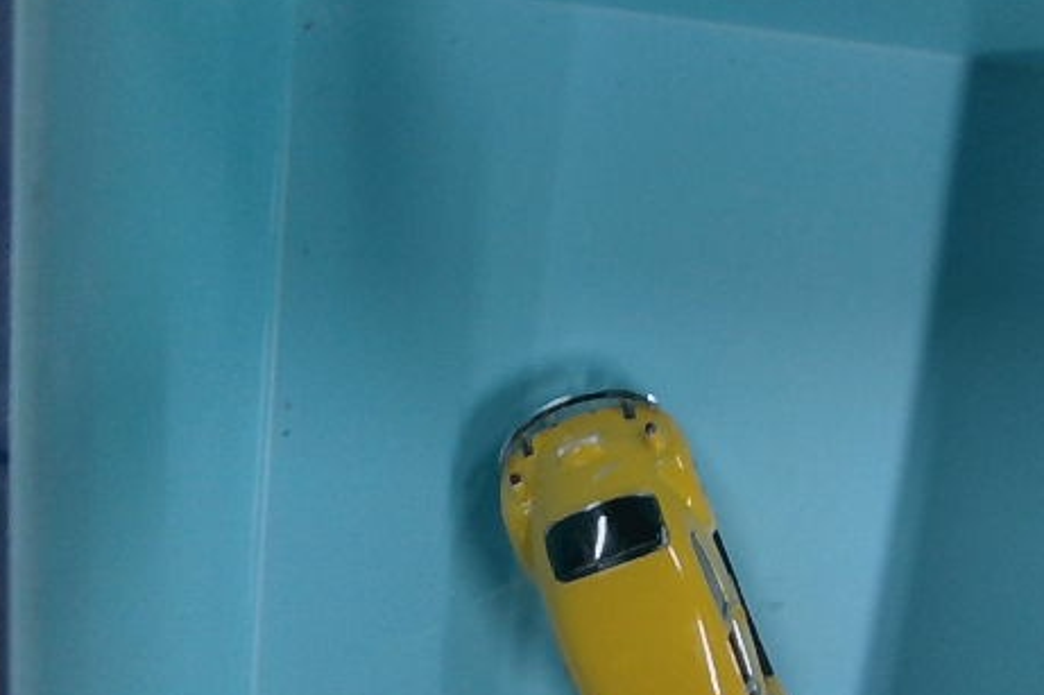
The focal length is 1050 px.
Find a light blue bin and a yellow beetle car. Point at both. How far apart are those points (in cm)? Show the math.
Light blue bin: pixel (938, 179), depth ≈ 25.8 cm
Yellow beetle car: pixel (605, 508), depth ≈ 23.8 cm
Gap in the image plane ≈ 11.3 cm
Depth gap = 25.8 - 23.8 = 2.0 cm
Distance = sqrt(gap in the image plane^2 + depth gap^2) = sqrt(11.3^2 + 2.0^2) = 11.5 cm
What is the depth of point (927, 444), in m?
0.271
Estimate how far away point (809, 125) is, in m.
0.255
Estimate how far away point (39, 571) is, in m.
0.169
